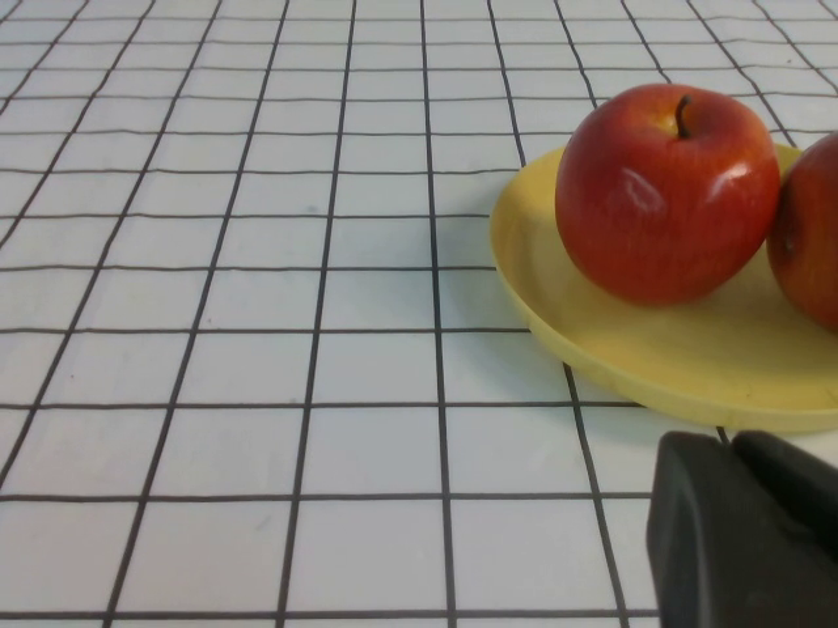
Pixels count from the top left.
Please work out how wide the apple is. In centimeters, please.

7.5

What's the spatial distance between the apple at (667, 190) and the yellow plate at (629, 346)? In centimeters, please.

6.3

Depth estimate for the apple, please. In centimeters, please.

26.6

